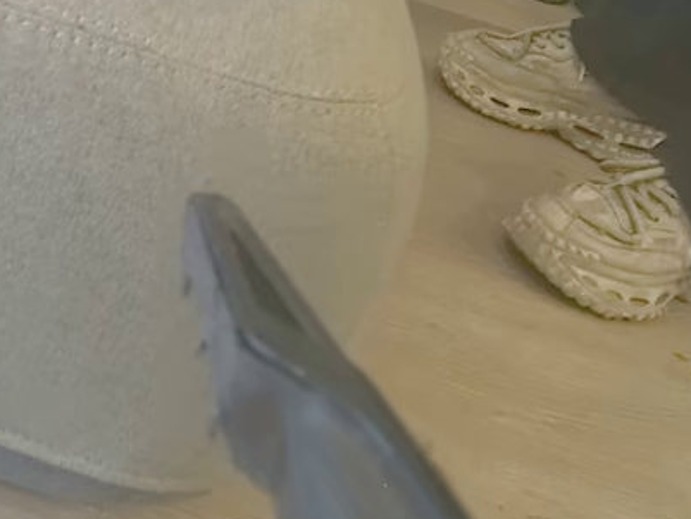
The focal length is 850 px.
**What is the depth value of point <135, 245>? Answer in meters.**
about 0.336 m

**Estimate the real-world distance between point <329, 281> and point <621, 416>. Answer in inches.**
about 22.5 in

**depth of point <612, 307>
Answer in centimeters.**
about 97.6 cm

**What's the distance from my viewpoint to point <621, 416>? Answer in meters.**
about 0.886 m

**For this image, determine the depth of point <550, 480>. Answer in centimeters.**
about 77.9 cm

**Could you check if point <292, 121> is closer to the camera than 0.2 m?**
nope

